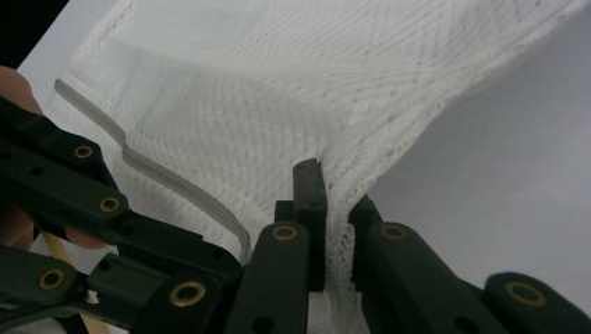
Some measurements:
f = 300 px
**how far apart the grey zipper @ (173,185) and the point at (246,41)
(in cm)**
Approximately 10.6 cm

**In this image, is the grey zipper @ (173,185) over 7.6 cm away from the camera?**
Yes

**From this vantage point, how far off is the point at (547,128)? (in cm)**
Approximately 12.1 cm

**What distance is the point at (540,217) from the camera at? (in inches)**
Approximately 4.4 in

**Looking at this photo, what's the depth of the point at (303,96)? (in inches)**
Approximately 6.2 in

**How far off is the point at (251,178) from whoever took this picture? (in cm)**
Approximately 15.3 cm

